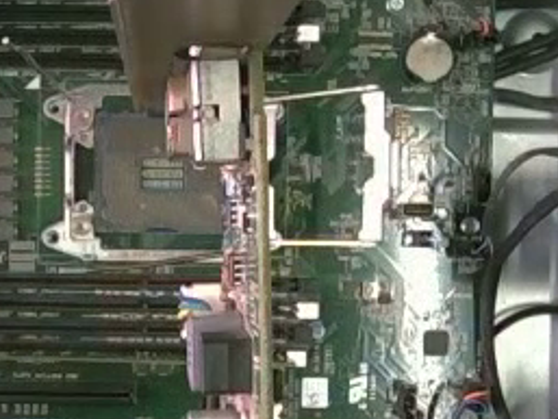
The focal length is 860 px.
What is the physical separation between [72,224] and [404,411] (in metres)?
0.166

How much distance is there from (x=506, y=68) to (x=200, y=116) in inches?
11.81

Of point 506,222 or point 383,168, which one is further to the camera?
point 506,222

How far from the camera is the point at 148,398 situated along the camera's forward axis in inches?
14.33

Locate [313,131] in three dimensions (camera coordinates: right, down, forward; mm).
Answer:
(14, -33, 378)

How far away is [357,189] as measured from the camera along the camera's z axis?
0.380 meters

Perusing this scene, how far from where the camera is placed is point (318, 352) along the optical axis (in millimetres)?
375

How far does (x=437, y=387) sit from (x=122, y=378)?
0.138 m

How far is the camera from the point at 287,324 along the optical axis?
0.364 metres

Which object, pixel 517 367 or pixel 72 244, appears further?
pixel 517 367

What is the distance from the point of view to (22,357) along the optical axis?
0.356 metres

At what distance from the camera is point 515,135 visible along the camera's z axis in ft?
1.306

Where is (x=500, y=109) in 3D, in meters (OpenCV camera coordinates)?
(0.097, -0.043, 0.400)

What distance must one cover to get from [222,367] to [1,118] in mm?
258

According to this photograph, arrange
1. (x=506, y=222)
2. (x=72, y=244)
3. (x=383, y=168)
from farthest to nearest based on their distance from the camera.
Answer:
1. (x=506, y=222)
2. (x=72, y=244)
3. (x=383, y=168)

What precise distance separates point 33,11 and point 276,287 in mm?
157

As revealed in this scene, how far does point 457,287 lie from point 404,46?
106 millimetres

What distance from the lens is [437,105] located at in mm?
386

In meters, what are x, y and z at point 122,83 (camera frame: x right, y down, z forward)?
(-0.067, -0.054, 0.366)

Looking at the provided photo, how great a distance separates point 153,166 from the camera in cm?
36.7

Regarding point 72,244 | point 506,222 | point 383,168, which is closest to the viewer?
point 383,168

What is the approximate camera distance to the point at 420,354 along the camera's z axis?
381 mm
